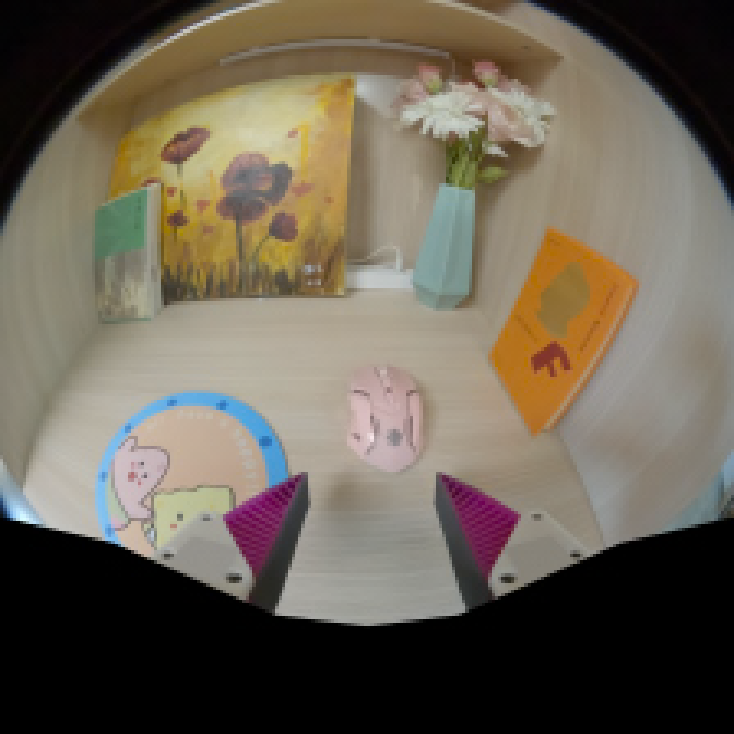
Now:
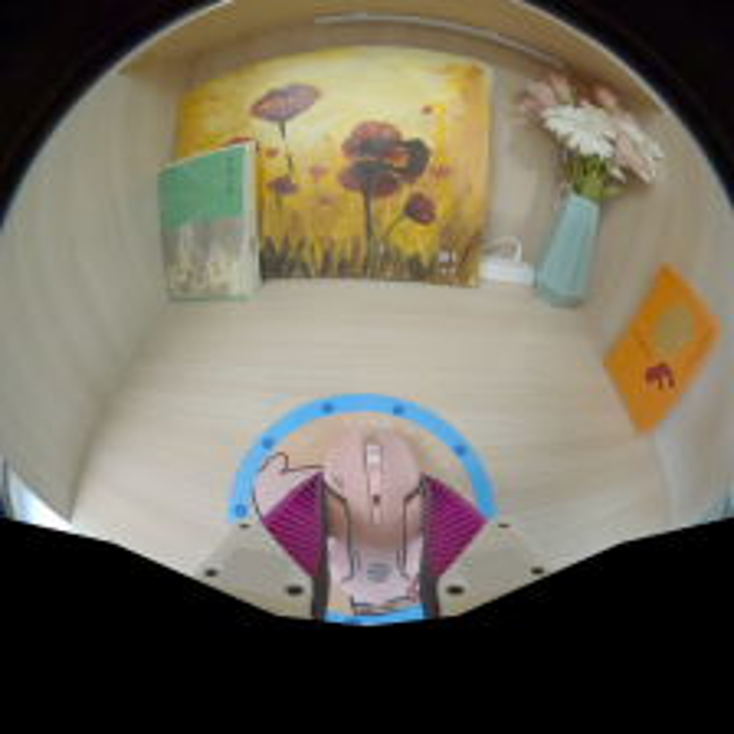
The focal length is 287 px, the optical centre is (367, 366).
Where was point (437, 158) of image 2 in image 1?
[299, 177]
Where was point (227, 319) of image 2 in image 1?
[131, 336]
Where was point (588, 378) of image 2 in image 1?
[458, 375]
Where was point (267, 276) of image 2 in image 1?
[167, 300]
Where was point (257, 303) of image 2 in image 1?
[156, 322]
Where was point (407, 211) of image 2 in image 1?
[272, 230]
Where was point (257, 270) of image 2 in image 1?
[159, 294]
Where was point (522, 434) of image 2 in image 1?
[343, 430]
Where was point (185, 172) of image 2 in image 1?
[110, 211]
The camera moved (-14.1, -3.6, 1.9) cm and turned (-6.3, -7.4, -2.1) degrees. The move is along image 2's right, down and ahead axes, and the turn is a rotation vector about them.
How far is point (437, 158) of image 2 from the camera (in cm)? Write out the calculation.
In image 1: (299, 177)
Lens distortion: too large to triangulate
Depth by eye ≈ 30.3 cm
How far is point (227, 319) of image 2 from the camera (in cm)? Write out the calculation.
In image 1: (131, 336)
Lens distortion: too large to triangulate
Depth by eye ≈ 36.4 cm
